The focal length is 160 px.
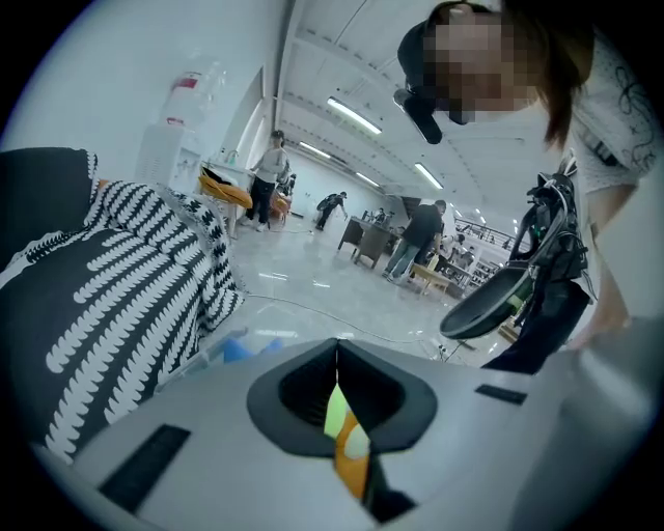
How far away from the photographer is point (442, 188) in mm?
3921

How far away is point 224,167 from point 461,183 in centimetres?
521.6

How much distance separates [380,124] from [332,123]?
3.718 ft

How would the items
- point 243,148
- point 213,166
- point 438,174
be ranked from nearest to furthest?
1. point 213,166
2. point 243,148
3. point 438,174

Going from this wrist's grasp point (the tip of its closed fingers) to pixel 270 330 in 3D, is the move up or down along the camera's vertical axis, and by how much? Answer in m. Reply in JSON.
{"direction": "down", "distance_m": 0.260}

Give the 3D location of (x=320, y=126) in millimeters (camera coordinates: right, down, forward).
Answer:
(-445, -3830, 3342)

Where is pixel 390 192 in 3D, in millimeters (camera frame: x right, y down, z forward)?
(1888, -2673, 5025)

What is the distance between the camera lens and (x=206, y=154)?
112.8 cm

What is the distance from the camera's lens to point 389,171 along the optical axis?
15.039 feet

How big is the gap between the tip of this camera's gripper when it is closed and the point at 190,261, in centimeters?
47.0

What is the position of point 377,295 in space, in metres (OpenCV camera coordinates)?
(0.479, 0.316, 1.810)

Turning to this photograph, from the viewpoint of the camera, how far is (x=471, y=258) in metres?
3.738

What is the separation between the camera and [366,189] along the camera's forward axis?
16.451 ft

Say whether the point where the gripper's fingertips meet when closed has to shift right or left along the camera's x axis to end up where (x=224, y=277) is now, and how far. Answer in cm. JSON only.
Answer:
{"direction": "left", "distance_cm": 41.8}

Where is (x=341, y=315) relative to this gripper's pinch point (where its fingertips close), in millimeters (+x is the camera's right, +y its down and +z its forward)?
(30, 295, 1014)

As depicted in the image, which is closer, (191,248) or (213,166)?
(191,248)

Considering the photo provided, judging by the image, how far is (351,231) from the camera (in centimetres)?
332.8

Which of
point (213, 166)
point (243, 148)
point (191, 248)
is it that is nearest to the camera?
point (191, 248)

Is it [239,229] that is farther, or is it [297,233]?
[297,233]

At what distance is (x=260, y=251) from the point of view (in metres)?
1.654

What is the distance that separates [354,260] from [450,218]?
379.5 cm

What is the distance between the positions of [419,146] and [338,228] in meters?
3.097

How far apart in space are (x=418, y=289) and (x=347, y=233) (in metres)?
1.883

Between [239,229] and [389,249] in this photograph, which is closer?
[239,229]

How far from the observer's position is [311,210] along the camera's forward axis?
5.139 meters

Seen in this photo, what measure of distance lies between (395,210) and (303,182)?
3.364m

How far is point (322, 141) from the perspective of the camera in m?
4.312
